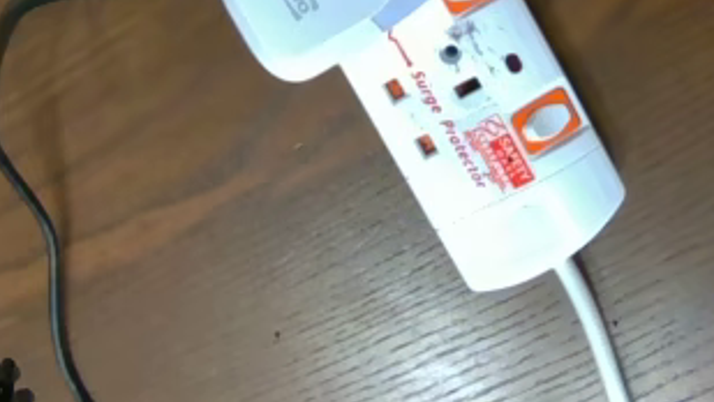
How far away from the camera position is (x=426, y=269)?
0.30 m

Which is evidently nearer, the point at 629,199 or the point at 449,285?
the point at 629,199

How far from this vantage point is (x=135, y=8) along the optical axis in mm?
291

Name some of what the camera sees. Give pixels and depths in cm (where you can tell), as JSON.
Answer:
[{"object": "socket", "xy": [488, 142], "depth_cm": 25.7}, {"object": "white adapter", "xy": [303, 3], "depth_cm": 22.0}, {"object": "white cord", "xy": [611, 382]}]

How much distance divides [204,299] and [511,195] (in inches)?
5.63

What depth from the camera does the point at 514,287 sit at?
0.986 feet

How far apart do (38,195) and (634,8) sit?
25.5cm

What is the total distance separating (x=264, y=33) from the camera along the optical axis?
0.23m

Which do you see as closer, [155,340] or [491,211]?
[491,211]

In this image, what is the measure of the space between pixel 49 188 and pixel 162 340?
8.3 centimetres

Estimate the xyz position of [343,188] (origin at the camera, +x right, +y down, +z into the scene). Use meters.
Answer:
(-0.005, -0.006, 0.300)

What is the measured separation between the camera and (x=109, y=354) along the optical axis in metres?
0.35

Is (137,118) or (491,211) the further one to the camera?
(137,118)

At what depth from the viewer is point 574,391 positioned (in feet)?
1.02

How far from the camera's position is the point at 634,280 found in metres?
0.29

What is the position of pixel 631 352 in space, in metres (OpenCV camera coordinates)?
(0.107, 0.058, 0.301)

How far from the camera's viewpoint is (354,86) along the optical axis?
261mm

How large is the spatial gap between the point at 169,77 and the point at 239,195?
0.06m
